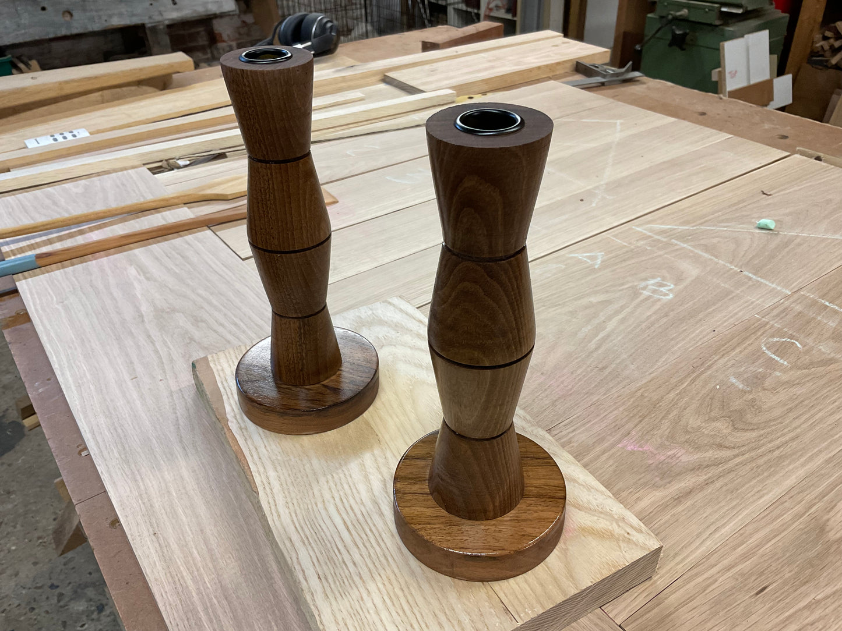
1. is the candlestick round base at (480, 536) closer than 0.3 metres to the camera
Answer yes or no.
No.
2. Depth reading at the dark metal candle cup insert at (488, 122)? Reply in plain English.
Its depth is about 0.440 metres.
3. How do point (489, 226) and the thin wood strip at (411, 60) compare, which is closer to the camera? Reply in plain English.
Looks like point (489, 226).
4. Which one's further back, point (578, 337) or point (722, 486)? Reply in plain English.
That's point (578, 337).
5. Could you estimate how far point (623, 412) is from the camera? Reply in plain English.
0.656 metres, roughly.
